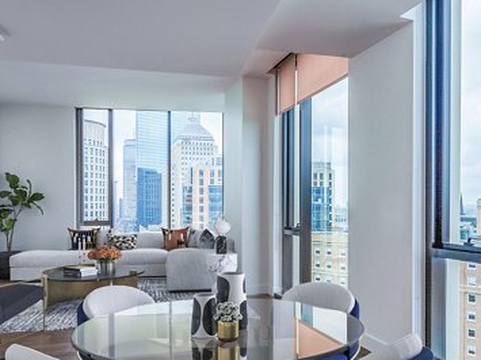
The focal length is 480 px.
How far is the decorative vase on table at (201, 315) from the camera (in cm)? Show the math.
Edge pixels: (204, 292), (202, 338)
True size: about 18.7 cm
Size in pixels = sqrt((204 - 202)^2 + (338 - 292)^2) = 46 px
Depth = focal length * true size / size in pixels = 480 * 18.7 / 46 = 195.1 cm
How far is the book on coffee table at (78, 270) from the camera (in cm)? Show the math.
Edge pixels: (63, 272), (97, 270)
True size: about 39.7 cm
Size in pixels = sqrt((97 - 63)^2 + (272 - 270)^2) = 34 px
Depth = focal length * true size / size in pixels = 480 * 39.7 / 34 = 560.5 cm
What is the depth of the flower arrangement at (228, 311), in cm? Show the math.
Edge pixels: (215, 312), (243, 312)
True size: about 11.3 cm
Size in pixels = 243 - 215 = 28 px
Depth = focal length * true size / size in pixels = 480 * 11.3 / 28 = 193.7 cm
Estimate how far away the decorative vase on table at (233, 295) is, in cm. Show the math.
Edge pixels: (239, 272), (240, 330)
True size: about 24.7 cm
Size in pixels = sqrt((240 - 239)^2 + (330 - 272)^2) = 58 px
Depth = focal length * true size / size in pixels = 480 * 24.7 / 58 = 204.4 cm
